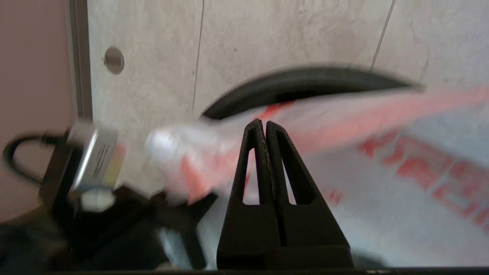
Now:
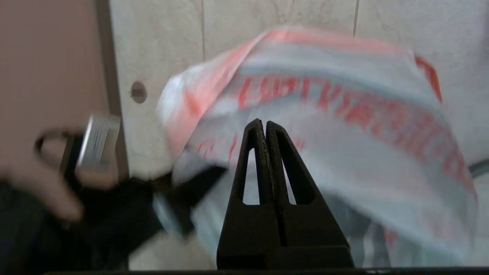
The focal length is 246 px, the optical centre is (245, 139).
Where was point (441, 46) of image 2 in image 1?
[471, 72]
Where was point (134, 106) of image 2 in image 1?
[107, 76]
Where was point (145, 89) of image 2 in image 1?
[123, 58]
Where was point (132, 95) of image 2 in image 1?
[105, 62]
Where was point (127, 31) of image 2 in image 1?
out of view
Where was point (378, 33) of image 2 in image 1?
[407, 44]
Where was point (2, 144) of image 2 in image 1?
out of view
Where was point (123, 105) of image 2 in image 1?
[93, 71]
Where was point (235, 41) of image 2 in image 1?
[241, 22]
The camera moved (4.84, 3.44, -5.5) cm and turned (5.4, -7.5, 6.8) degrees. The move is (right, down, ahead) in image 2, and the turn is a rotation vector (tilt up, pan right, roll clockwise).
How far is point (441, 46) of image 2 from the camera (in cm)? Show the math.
Match in image 1: (471, 72)
Lens distortion: small
Without the rotation = (471, 72) rotated by (-5.4, 7.5, -6.8) degrees = (521, 58)
Shift in x = 521 - 441 = 80 px
Pixels from centre = 521 - 245 = 276 px
Depth = (focal length * move right - pixels from centre * move ahead) / shift = (246 * 4.84 - 276 * (-5.5)) / 80 = (1190.64 - (-1518)) / 80 = 2708.64 / 80 = 33.9 cm
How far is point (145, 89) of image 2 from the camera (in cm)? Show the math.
Match in image 1: (123, 58)
Lens distortion: small
Without the rotation = (123, 58) rotated by (-5.4, 7.5, -6.8) degrees = (156, 99)
Shift in x = 156 - 145 = 11 px
Pixels from centre = 156 - 245 = -89 px
Depth = (focal length * move right - pixels from centre * move ahead) / shift = (246 * 4.84 - (-89) * (-5.5)) / 11 = (1190.64 - 489.5) / 11 = 701.14 / 11 = 63.7 cm
